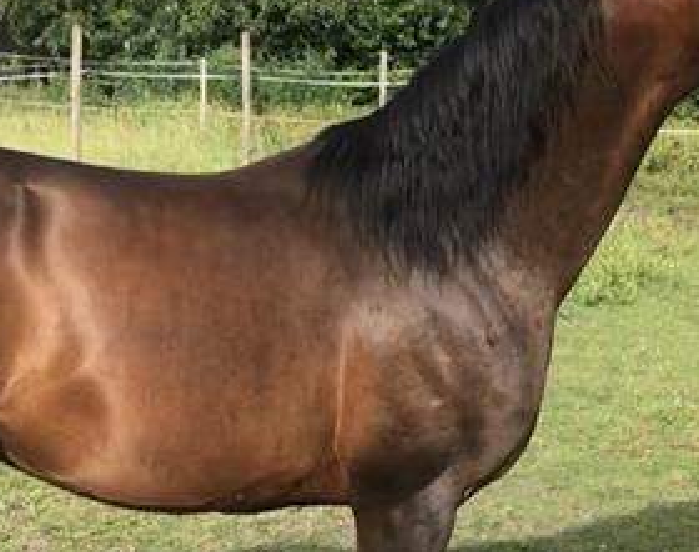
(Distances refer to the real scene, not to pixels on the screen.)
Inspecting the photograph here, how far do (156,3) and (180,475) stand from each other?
24313mm

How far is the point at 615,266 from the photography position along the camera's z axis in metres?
10.4

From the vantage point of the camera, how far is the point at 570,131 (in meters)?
2.73

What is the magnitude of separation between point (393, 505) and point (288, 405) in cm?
34

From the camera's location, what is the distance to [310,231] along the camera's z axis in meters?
2.71

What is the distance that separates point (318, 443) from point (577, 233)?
0.75 metres

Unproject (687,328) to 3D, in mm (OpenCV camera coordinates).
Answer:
(2358, 368, 8804)

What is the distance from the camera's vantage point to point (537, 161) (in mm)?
2738

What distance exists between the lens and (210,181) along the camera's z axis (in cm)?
278

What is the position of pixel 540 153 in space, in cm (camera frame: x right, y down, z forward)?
(42, -27, 273)

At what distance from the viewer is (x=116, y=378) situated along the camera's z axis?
251 cm

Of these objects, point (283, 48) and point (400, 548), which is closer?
point (400, 548)

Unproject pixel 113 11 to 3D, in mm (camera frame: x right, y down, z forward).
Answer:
(-5043, -5652, 26104)

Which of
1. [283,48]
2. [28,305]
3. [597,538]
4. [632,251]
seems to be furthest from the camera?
[283,48]

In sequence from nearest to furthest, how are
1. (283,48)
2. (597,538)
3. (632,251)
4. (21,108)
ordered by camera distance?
1. (597,538)
2. (632,251)
3. (21,108)
4. (283,48)

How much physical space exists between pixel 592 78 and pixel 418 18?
894 inches

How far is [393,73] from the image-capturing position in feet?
73.9

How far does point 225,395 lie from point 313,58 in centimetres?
2218

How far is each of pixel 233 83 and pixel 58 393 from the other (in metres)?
19.0

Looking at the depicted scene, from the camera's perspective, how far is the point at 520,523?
515cm

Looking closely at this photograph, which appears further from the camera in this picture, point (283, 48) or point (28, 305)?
point (283, 48)

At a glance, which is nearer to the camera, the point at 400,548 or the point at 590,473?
the point at 400,548

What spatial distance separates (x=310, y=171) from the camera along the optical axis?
281cm
